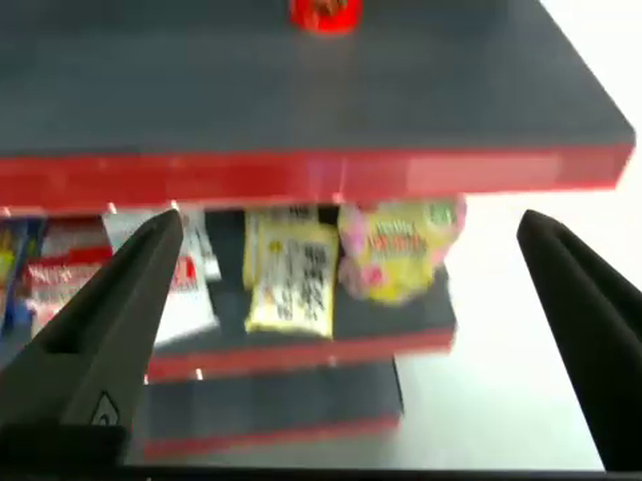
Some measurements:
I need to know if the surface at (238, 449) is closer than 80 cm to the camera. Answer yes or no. no
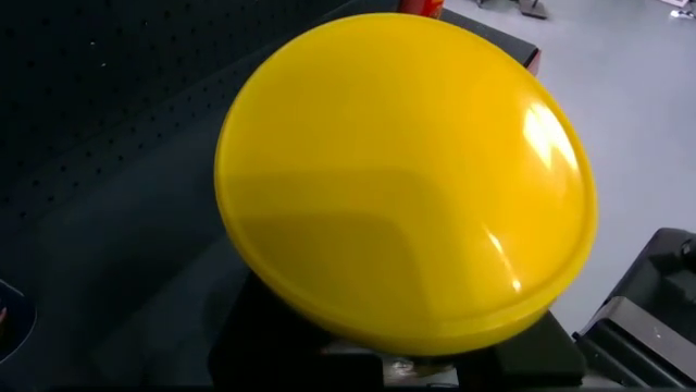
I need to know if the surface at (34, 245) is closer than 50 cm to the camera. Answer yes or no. yes
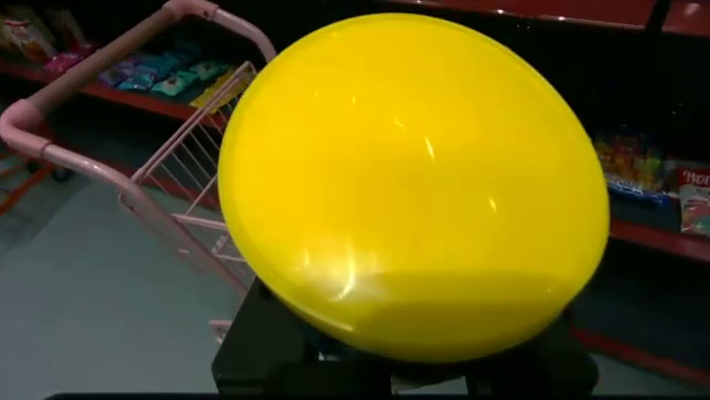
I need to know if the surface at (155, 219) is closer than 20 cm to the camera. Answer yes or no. no
